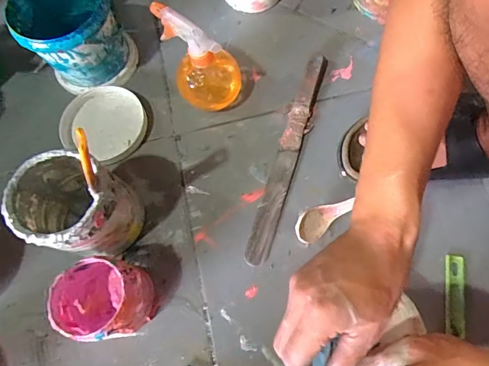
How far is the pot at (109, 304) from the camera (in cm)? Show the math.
Edges: (47, 300), (156, 300)
Physical size ≈ 12.5 cm
Apparent size = 156 - 47 = 109 px
Focal length ≈ 400 px
Distance = focal length · physical size / apparent size = 400 · 12.5 / 109 = 45.9 cm
